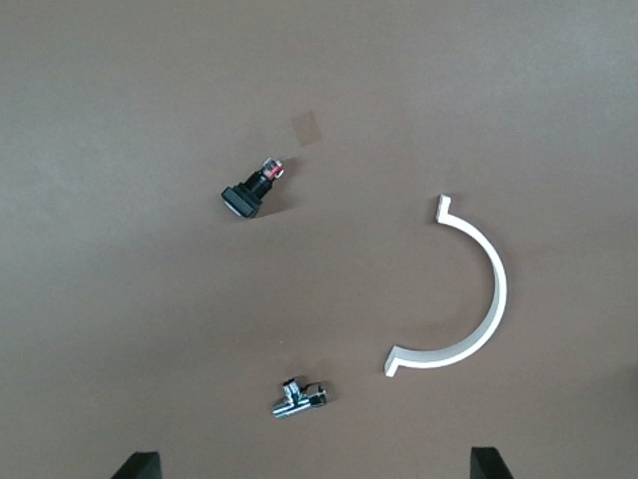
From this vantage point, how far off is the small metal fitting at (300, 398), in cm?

~55.0 cm

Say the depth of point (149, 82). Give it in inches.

~20.6 in

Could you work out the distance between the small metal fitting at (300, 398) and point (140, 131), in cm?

~31.6 cm

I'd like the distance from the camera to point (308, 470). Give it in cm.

~58.0 cm

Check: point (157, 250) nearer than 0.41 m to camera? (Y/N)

N

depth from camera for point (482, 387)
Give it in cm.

~53.8 cm

